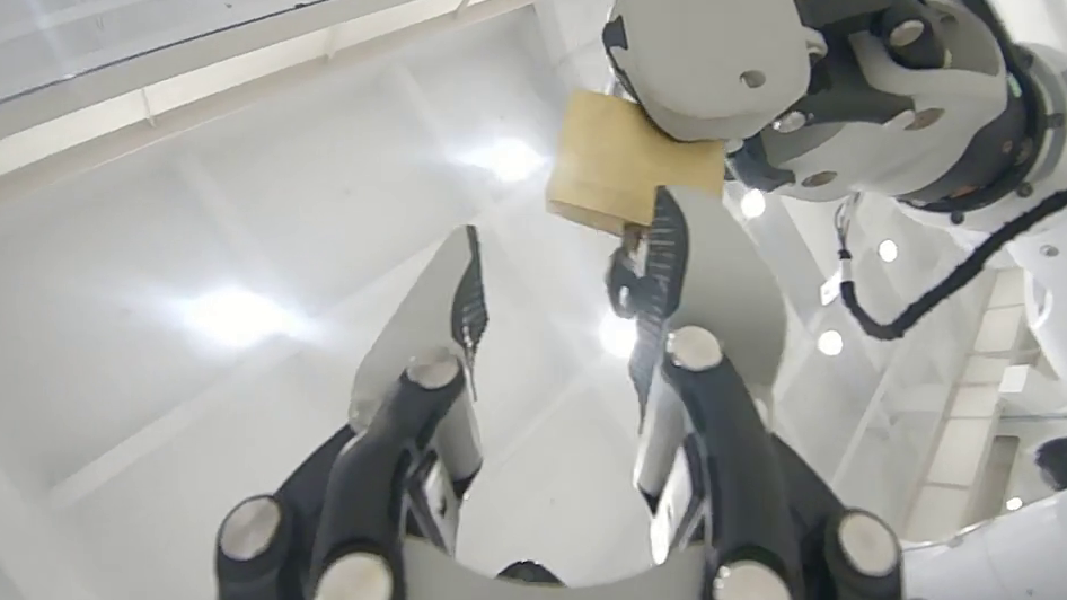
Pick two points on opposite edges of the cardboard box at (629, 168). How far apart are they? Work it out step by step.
True size ~ 4.6 cm
Opposite edges: (556, 150), (722, 192)
Size in pixels = sqrt((722 - 556)**2 + (192 - 150)**2) = 171 px
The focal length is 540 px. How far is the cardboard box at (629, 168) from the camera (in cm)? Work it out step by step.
Depth = focal length * true size / size in pixels = 540 * 4.6 / 171 = 14.5 cm
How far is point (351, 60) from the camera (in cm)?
298.3
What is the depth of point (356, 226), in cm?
295.2
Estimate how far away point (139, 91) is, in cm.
219.8
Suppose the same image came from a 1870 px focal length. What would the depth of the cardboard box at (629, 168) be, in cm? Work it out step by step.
Depth = focal length * true size / size in pixels = 1870 * 4.6 / 171 = 50.3 cm
